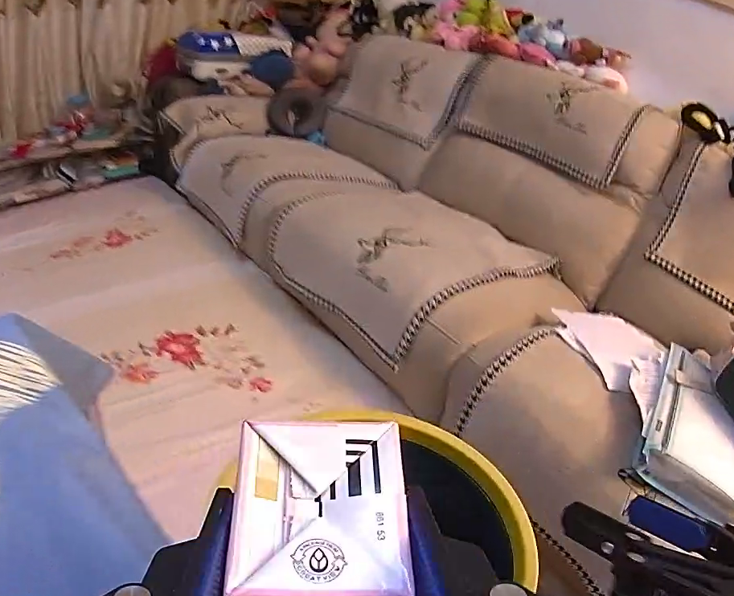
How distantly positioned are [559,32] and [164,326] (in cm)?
158.1

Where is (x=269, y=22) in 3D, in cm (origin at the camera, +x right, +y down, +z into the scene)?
(-45.6, -147.2, 228.6)

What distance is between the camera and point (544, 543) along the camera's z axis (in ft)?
2.61

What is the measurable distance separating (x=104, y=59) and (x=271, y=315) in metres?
1.91

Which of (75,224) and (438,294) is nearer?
(438,294)

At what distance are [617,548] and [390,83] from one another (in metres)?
1.89

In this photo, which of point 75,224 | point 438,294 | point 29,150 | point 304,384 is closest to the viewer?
point 438,294

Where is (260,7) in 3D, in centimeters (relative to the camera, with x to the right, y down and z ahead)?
(-50.8, -158.3, 228.1)

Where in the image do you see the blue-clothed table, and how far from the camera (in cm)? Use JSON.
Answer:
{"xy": [11, 515], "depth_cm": 21.1}

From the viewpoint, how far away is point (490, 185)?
4.826 feet

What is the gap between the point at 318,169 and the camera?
5.320 ft

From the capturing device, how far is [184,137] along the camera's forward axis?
1856mm

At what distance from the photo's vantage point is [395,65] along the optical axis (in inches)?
70.85

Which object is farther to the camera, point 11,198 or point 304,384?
point 11,198

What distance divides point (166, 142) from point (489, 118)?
139.9cm

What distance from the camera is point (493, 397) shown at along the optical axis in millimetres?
860

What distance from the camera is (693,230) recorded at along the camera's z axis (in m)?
1.06

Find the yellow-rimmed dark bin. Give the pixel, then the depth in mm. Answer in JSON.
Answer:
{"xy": [510, 523], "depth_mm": 334}

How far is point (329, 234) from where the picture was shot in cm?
124.7
